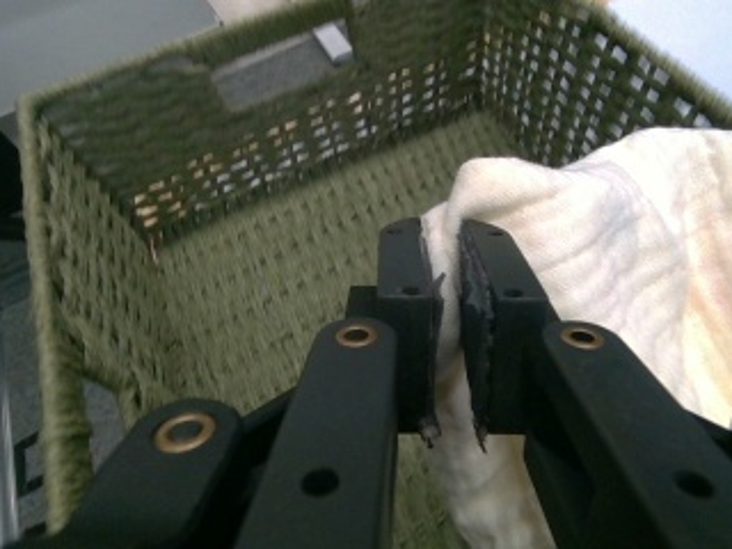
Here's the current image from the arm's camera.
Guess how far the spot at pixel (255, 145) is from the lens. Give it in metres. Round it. About 0.32 m
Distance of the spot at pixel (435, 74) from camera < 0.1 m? Nope
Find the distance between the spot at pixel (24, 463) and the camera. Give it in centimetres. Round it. About 98 cm
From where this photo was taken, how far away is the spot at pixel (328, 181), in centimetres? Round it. About 34 cm
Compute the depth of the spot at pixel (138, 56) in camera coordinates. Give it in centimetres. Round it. About 25 cm
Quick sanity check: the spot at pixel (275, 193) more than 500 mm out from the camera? Nope
